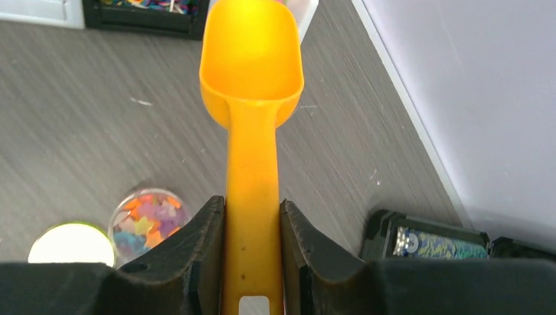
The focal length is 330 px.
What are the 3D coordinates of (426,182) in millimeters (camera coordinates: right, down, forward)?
(243, 40, 557)

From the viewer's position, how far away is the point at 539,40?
367mm

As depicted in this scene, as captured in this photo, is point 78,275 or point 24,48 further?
point 24,48

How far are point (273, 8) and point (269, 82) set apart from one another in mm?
63

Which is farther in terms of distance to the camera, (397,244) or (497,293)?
(397,244)

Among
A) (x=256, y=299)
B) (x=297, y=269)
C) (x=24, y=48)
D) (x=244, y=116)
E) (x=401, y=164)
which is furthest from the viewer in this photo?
(x=401, y=164)

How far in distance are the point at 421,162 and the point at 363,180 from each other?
11.8 cm

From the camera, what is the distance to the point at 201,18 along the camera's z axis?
1.145 feet

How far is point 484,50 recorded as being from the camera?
418 millimetres

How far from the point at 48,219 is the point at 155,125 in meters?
0.152

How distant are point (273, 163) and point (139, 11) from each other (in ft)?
0.919

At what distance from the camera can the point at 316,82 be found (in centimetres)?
46.7

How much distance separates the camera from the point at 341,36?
1.578 ft

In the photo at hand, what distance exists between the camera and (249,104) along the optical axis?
0.520ft

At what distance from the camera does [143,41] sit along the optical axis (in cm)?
37.2

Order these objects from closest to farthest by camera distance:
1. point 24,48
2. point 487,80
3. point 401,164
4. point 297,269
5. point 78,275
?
point 78,275 → point 297,269 → point 24,48 → point 487,80 → point 401,164

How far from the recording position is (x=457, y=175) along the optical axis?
0.574 metres

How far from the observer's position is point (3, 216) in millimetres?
322

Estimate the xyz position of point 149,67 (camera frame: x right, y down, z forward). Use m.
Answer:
(-0.149, -0.104, 0.376)

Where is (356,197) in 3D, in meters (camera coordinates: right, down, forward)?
(0.116, 0.060, 0.501)

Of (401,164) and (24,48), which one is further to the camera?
(401,164)

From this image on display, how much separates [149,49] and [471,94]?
1.395 ft

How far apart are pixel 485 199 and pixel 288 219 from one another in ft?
1.848
